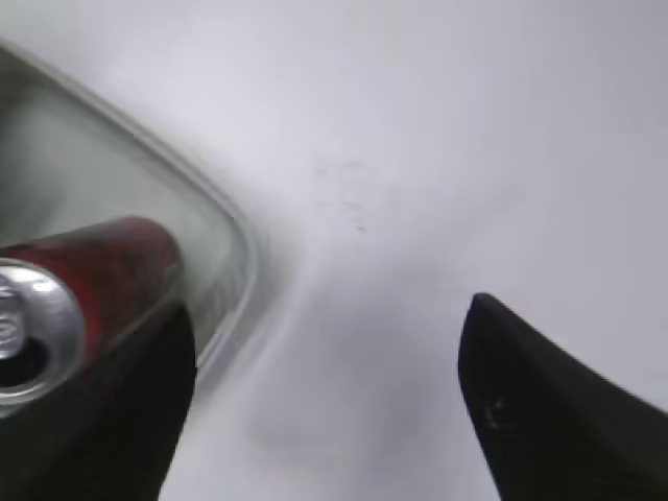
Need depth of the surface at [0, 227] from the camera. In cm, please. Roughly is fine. 33 cm.
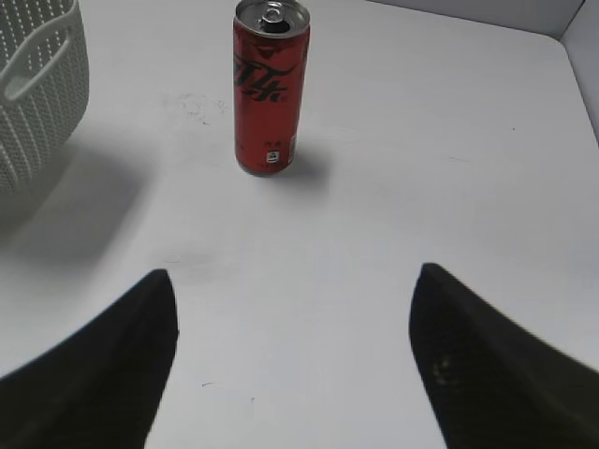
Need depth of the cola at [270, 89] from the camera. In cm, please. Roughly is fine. 34 cm.
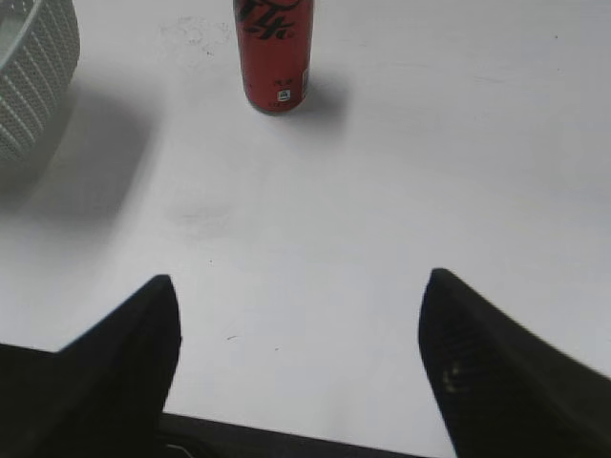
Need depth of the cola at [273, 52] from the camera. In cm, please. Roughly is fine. 33 cm.
